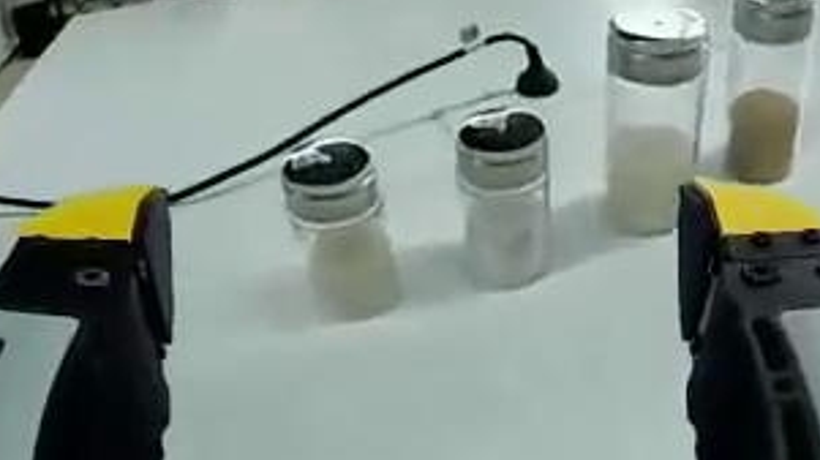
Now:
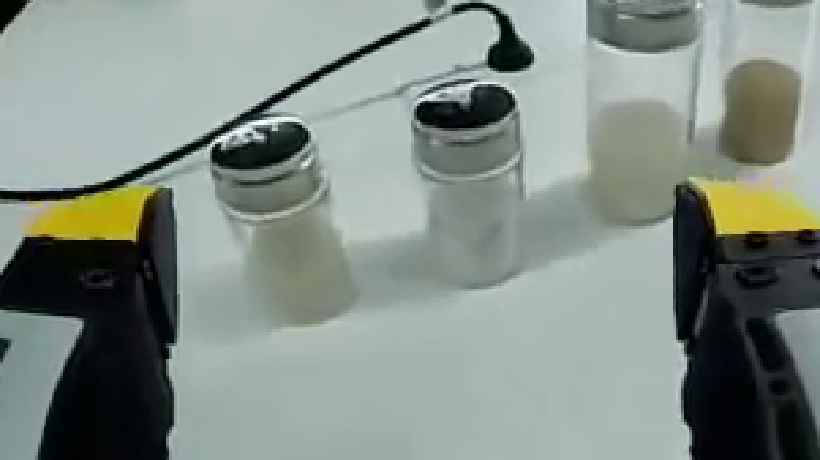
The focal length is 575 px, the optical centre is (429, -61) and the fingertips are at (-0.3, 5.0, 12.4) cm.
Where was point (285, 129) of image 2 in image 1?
[346, 150]
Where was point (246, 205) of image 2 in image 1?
[313, 216]
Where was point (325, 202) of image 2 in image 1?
[380, 214]
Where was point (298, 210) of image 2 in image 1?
[357, 221]
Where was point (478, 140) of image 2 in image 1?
[513, 161]
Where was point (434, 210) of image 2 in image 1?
[471, 221]
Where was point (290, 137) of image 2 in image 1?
[351, 158]
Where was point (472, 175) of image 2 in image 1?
[505, 190]
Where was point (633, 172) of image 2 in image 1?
[645, 189]
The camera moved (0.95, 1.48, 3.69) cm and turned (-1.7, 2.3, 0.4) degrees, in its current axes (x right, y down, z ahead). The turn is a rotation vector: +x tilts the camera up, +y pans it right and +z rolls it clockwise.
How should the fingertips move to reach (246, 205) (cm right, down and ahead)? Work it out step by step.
Same point in image 1: (313, 216)
Lens distortion: too large to triangulate
Depth ≈ 19.0 cm
Right of the camera ≈ -6.8 cm
Down from the camera ≈ 9.9 cm
Offset = (right, down, depth) − fingertips = (-6.8, 9.9, 19.0) − (-0.3, 5.0, 12.4) = (-6.5, 4.9, 6.6) cm
Between the fingers? no
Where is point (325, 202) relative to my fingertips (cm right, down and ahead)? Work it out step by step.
Same point in image 1: (380, 214)
Lens distortion: too large to triangulate
Depth ≈ 20.9 cm
Right of the camera ≈ -4.1 cm
Down from the camera ≈ 10.5 cm
Offset = (right, down, depth) − fingertips = (-4.1, 10.5, 20.9) − (-0.3, 5.0, 12.4) = (-3.8, 5.5, 8.5) cm
Between the fingers? no
